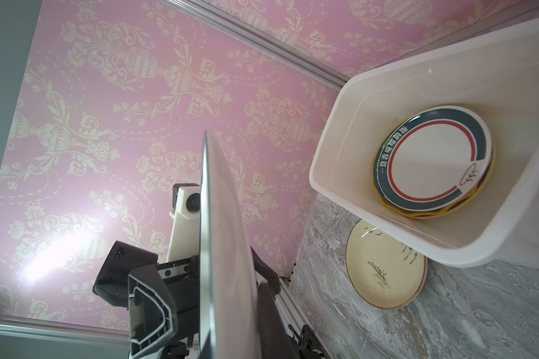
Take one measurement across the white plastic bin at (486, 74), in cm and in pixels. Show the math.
True span ≈ 25.3 cm
Opposite edges: (428, 52), (428, 256)
Span in pixels = 256 - 52 = 204 px
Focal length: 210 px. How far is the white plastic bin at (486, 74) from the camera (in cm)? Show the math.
Depth = focal length * true span / span in pixels = 210 * 25.3 / 204 = 26.0 cm
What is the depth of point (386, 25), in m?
0.51
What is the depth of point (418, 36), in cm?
50.5
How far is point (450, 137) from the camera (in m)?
0.36
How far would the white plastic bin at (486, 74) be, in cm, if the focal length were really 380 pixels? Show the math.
Depth = focal length * true span / span in pixels = 380 * 25.3 / 204 = 47.1 cm
